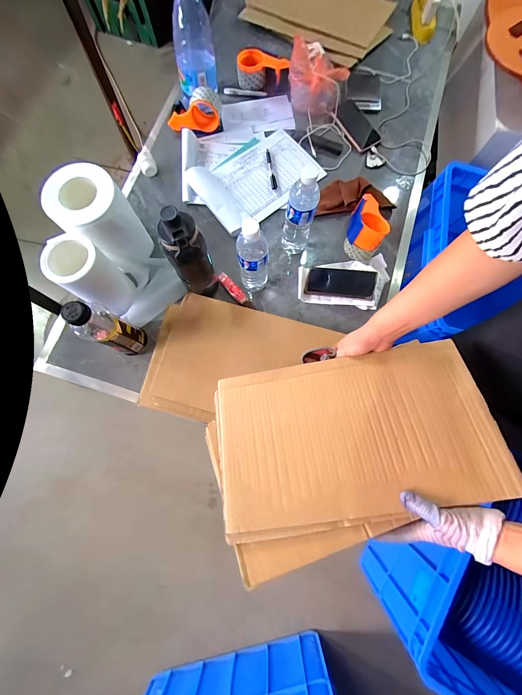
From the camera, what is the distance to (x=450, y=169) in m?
0.719

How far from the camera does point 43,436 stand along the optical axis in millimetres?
1016

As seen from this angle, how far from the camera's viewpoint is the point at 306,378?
19.39 inches

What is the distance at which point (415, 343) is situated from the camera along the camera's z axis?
49.4 centimetres

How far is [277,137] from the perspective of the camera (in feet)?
2.597

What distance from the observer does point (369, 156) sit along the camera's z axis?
775mm

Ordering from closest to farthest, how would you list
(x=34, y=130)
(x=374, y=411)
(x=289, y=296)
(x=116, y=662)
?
(x=374, y=411) < (x=289, y=296) < (x=116, y=662) < (x=34, y=130)

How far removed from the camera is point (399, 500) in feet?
1.276

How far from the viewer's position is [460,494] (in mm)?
378

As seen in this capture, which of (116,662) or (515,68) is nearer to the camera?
(515,68)

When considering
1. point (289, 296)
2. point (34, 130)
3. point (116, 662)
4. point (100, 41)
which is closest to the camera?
point (289, 296)

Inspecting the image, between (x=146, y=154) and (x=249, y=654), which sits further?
(x=249, y=654)

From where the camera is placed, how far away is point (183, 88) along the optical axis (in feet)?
2.537

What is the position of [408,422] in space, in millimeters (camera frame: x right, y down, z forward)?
(235, 120, 434)

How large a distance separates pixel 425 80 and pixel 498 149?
0.319 m

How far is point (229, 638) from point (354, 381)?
3.360 ft

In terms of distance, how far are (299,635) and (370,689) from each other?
33.0 cm

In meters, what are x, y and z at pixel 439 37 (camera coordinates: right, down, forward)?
(0.574, -0.997, 0.872)

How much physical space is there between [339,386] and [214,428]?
0.789ft

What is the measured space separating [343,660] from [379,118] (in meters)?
1.735

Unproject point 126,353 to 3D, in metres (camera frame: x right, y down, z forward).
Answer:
(-0.318, 0.015, 0.640)

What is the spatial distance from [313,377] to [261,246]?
0.987 ft

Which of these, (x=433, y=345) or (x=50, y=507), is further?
(x=50, y=507)
